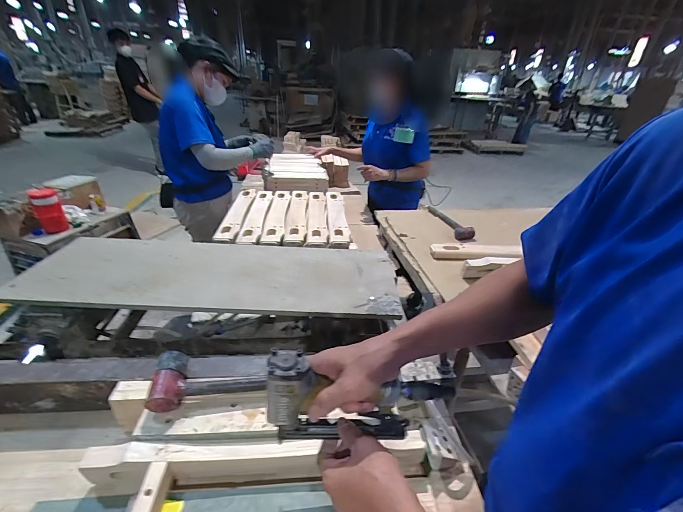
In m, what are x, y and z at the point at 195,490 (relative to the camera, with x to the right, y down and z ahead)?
(-0.206, 0.331, 0.465)

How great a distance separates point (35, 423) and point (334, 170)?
5.679ft

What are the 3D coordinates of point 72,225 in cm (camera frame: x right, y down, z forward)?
(-138.2, -15.5, 168.8)

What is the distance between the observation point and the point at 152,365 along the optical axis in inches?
22.60

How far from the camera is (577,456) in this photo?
0.766 ft

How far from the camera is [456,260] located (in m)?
1.131

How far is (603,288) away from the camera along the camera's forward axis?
9.37 inches

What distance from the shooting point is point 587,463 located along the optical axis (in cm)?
22.5

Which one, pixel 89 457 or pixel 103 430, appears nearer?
pixel 89 457

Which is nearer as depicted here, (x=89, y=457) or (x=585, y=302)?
(x=585, y=302)

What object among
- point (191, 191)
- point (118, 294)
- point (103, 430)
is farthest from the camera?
point (191, 191)

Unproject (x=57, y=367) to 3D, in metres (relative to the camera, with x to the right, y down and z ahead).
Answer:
(-0.482, 0.189, 0.558)

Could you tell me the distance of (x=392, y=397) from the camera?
42.3 cm

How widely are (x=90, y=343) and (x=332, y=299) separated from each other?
51.5 cm

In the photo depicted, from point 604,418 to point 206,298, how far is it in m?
0.631

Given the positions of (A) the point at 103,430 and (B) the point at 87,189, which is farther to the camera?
(B) the point at 87,189

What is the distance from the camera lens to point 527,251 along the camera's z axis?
1.350ft

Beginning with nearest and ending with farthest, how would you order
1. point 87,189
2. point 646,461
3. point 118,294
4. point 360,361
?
1. point 646,461
2. point 360,361
3. point 118,294
4. point 87,189

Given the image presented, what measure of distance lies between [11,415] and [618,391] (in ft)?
2.775

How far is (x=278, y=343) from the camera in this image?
734 millimetres

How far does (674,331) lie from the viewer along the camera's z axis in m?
0.183

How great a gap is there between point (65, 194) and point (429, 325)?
6.784 ft

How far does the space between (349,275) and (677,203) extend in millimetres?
616
